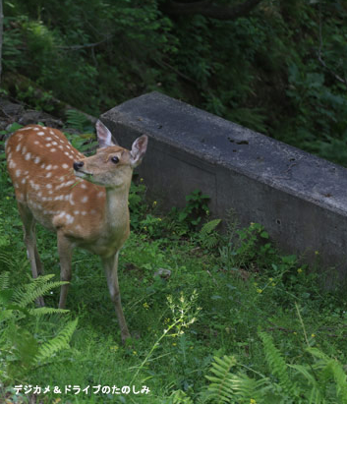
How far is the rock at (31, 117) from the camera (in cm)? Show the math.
Edge pixels: (17, 121), (44, 119)
Physical size ~ 30.7 cm
Size in the image = sqrt((44 - 17)**2 + (121 - 119)**2) = 27 px
Focal length ~ 740 px
Depth = focal length * physical size / size in the image = 740 * 30.7 / 27 = 841.4 cm
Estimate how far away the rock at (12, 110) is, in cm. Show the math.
Edge pixels: (0, 105), (22, 110)
Physical size ~ 28.2 cm
Size in the image = sqrt((22 - 0)**2 + (110 - 105)**2) = 23 px
Depth = focal length * physical size / size in the image = 740 * 28.2 / 23 = 907.3 cm
